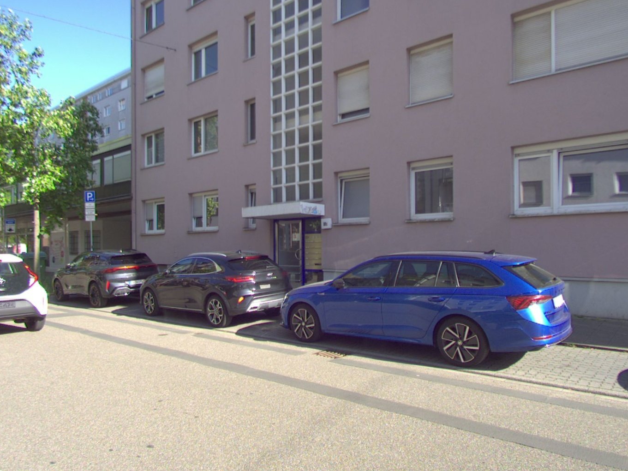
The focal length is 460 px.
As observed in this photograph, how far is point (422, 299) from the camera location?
253 inches

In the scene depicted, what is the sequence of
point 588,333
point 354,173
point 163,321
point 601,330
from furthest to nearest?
1. point 354,173
2. point 163,321
3. point 588,333
4. point 601,330

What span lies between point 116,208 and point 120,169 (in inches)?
130

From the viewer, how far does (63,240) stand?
28.9 metres

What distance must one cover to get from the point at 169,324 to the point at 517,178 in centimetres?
817

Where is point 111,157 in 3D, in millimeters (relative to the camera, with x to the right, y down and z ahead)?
(-11298, -4229, 25196)

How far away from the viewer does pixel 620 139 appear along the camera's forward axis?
8.93 meters

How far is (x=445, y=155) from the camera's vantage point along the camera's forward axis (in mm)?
10906

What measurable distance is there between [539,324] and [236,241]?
11.1 metres

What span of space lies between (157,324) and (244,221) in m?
5.86

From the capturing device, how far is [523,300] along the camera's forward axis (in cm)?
572

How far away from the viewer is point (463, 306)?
6.02m

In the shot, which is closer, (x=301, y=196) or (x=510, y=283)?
(x=510, y=283)

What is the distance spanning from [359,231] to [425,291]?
5.99m

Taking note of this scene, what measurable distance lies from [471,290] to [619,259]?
4464 millimetres

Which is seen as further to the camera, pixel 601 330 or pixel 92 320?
pixel 92 320

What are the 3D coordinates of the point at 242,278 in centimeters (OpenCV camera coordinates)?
(-142, 83, 908)

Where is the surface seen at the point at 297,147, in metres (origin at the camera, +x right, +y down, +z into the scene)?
(-0.51, -2.59, 13.93)

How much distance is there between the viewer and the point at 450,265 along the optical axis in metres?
6.33

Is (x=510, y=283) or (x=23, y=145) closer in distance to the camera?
(x=510, y=283)

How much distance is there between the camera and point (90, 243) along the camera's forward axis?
91.0ft

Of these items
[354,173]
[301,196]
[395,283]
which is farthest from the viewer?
[301,196]

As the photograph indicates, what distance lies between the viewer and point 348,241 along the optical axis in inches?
492
